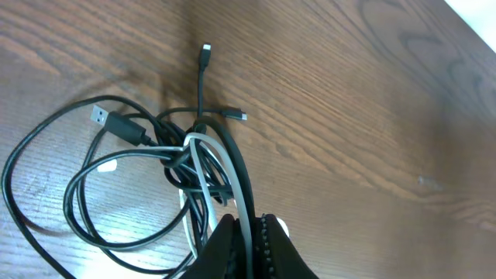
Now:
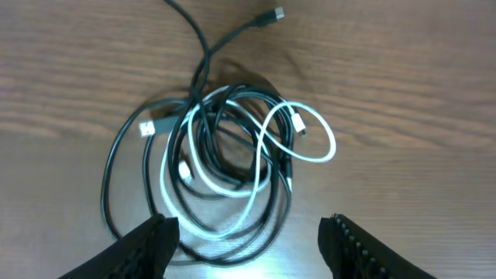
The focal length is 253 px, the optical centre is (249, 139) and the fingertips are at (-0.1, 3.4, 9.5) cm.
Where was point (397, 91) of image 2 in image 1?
[315, 121]
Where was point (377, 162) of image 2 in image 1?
[286, 171]
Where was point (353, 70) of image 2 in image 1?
[290, 93]
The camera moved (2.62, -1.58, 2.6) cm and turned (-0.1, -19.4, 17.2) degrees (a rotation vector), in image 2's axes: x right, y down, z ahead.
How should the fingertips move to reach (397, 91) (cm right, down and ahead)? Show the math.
In image 1: (315, 121)
Lens distortion: small, but the shift is too small to rely on once the turn is undone
Depth ≈ 27.5 cm
Right of the camera = (x - centre x) × depth / focal length = (397 - 249) × 27.5 / 253 = 16.1 cm
Down from the camera = (y - centre y) × depth / focal length = (91 - 139) × 27.5 / 253 = -5.2 cm
Offset = (right, down, depth) - fingertips = (16.1, -5.2, 27.5) - (-0.1, 3.4, 9.5) = (16.2, -8.6, 18.0) cm
Between the fingers? no
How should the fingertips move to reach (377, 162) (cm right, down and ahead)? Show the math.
In image 1: (286, 171)
Lens distortion: small
Corrected for the turn = (286, 171) rotated by (0.1, 19.4, -17.2) degrees = (390, 147)
Shift in y = 147 - 162 = -15 px
Pixels from centre = 147 - 139 = 8 px
Depth = (focal length × move down - pixels from centre × move ahead) / shift = (253 × (-1.58) - 8 × 2.6) / (-15) = (-399.74 - 20.8) / (-15) = -420.54 / (-15) = 28.0 cm
Right of the camera = (x - centre x) × depth / focal length = (377 - 249) × 28.0 / 253 = 14.2 cm
Down from the camera = (y - centre y) × depth / focal length = (162 - 139) × 28.0 / 253 = 2.5 cm
Offset = (right, down, depth) - fingertips = (14.2, 2.5, 28.0) - (-0.1, 3.4, 9.5) = (14.3, -0.9, 18.5) cm
Between the fingers? no
